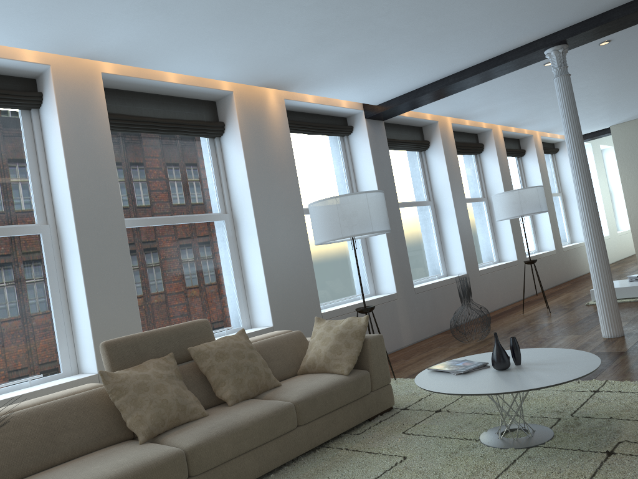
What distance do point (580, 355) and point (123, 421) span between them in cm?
265

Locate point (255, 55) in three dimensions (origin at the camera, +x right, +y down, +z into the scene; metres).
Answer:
(-0.53, -1.54, 4.62)

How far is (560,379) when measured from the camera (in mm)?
2744

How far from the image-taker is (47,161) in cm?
433

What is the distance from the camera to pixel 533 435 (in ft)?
10.1

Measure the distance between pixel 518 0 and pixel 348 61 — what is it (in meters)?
1.53

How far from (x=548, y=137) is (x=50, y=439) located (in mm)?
11239

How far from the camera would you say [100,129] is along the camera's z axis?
4355 mm

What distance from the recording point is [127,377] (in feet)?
10.6

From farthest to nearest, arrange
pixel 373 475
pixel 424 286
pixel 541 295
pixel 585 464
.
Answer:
pixel 541 295 > pixel 424 286 > pixel 373 475 > pixel 585 464

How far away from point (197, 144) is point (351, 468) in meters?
3.53

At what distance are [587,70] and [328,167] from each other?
346 centimetres

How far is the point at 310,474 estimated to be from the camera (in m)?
3.12

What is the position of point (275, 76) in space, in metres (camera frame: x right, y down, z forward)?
(-0.41, -1.54, 5.21)

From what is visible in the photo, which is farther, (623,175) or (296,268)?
(623,175)

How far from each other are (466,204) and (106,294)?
5.91m

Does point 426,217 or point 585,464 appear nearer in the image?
point 585,464

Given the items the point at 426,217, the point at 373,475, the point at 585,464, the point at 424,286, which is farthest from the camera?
the point at 426,217

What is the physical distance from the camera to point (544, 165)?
11.2 meters

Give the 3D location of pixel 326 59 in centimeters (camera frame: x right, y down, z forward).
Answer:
(6, -163, 500)

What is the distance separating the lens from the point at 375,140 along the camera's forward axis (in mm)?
7043

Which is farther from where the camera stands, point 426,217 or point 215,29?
point 426,217

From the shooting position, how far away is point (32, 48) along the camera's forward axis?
12.6ft
